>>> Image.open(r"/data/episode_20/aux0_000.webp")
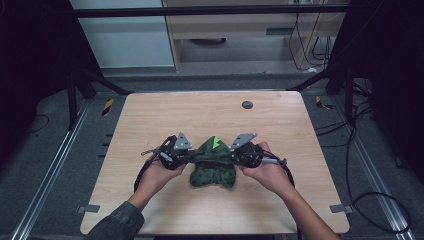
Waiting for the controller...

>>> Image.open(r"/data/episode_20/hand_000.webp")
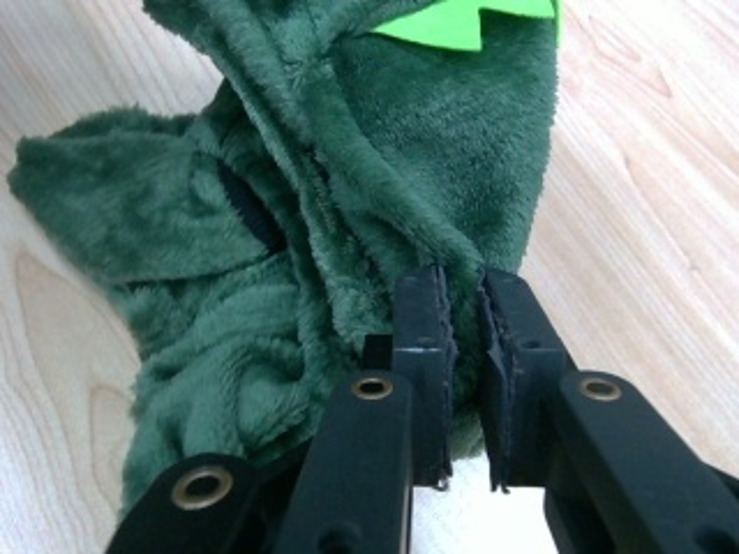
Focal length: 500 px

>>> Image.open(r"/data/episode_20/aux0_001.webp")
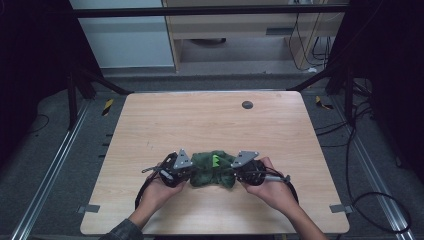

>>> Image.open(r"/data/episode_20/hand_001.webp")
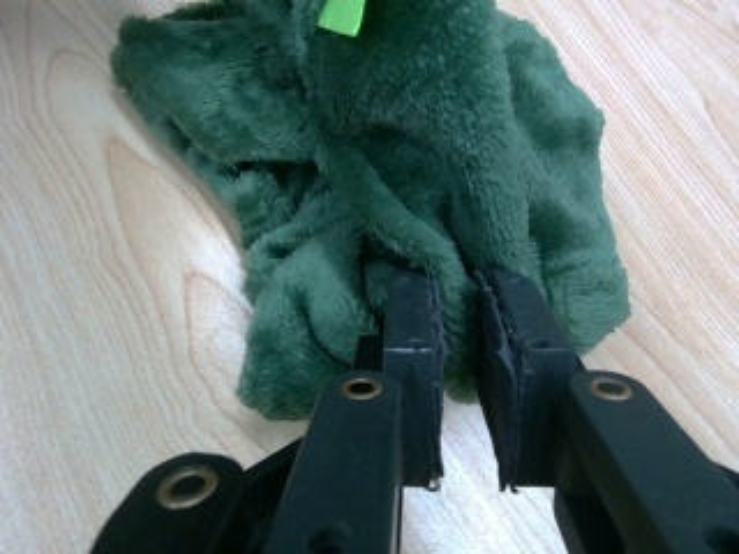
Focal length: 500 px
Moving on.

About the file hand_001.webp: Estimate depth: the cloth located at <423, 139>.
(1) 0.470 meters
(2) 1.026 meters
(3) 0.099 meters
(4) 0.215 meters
(3) 0.099 meters
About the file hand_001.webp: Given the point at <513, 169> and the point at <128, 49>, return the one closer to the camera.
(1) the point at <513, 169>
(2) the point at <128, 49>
(1) the point at <513, 169>
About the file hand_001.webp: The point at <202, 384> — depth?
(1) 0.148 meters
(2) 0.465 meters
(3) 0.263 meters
(1) 0.148 meters
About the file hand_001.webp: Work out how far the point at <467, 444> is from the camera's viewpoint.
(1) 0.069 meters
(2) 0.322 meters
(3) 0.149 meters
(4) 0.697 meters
(3) 0.149 meters
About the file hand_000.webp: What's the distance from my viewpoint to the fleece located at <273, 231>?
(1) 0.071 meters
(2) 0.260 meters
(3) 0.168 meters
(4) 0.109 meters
(3) 0.168 meters
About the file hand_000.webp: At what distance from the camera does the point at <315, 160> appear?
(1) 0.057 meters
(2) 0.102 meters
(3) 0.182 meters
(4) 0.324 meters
(2) 0.102 meters
